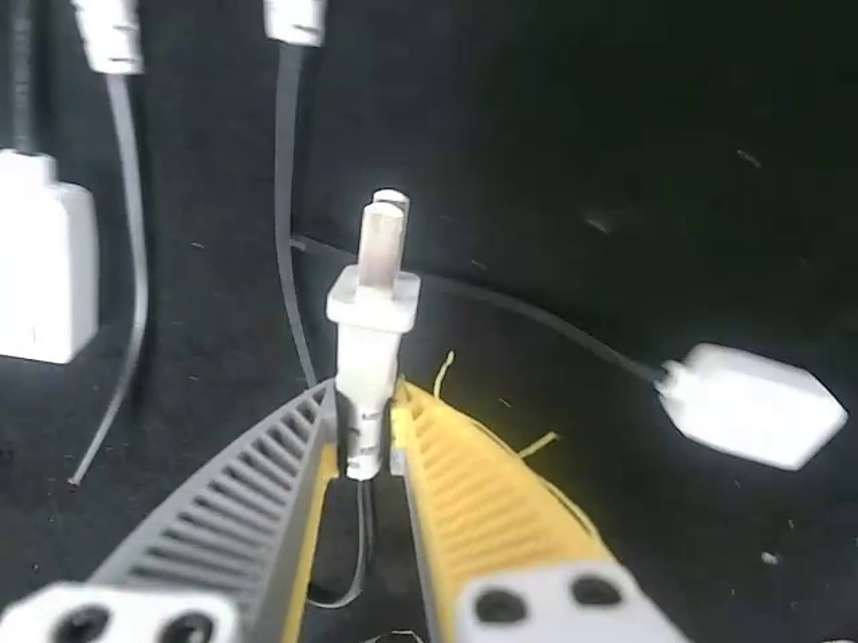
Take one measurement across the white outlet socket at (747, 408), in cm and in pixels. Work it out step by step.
Physical size ≈ 3.3 cm
Edge pixels: (733, 454), (764, 358)
Size in the image = sqrt((764 - 733)^2 + (454 - 358)^2) = 101 px
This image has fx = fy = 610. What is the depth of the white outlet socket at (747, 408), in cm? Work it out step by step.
Distance from the camera = focal length * physical size / size in the image = 610 * 3.3 / 101 = 19.9 cm
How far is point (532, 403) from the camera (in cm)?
20.7
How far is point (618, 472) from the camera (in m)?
0.22
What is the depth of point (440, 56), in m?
0.15
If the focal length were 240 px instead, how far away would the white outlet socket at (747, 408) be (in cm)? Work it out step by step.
Distance from the camera = focal length * physical size / size in the image = 240 * 3.3 / 101 = 7.8 cm
